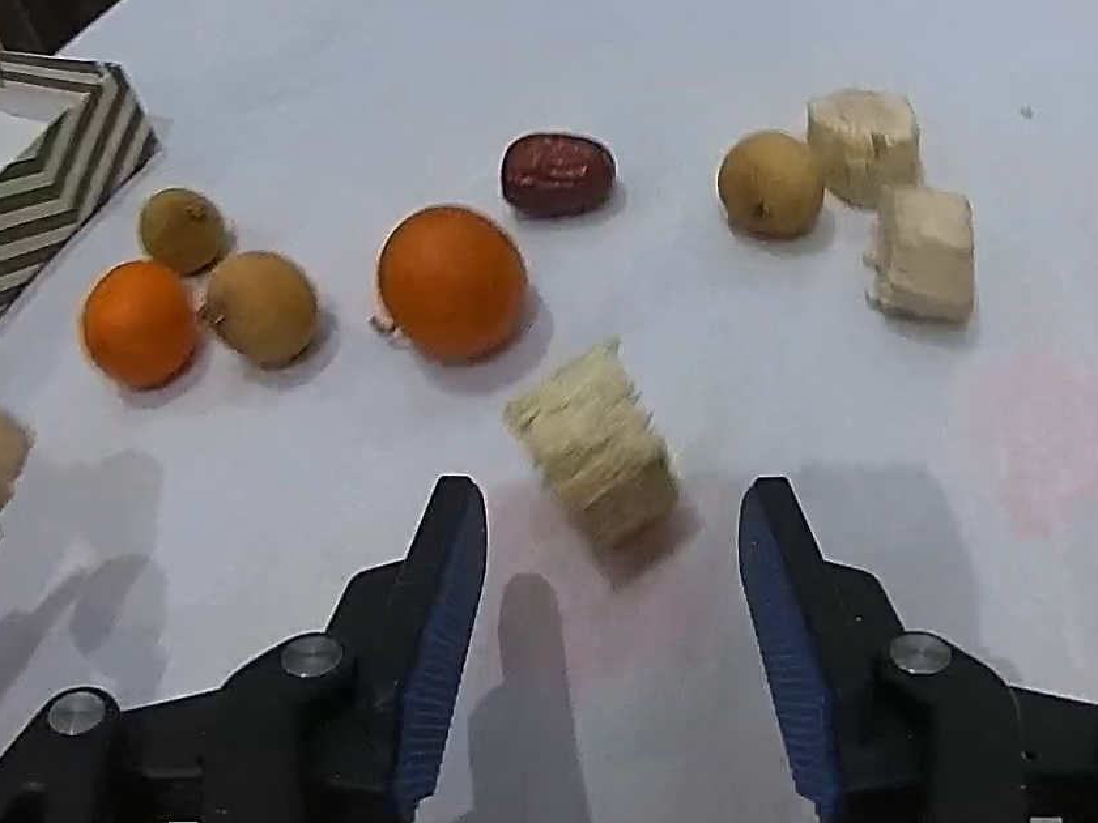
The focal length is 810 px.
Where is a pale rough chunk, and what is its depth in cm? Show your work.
Pixel: (581, 423)
Edge pixels: (555, 373), (648, 526)
Span in pixels = √((648 - 555)² + (526 - 373)²) = 179 px
Actual span ≈ 3.0 cm
Distance from the camera = focal length × actual span / span in pixels = 810 × 3.0 / 179 = 13.6 cm
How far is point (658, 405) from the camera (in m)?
0.16
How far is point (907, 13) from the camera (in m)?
0.25
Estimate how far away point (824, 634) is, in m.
0.08
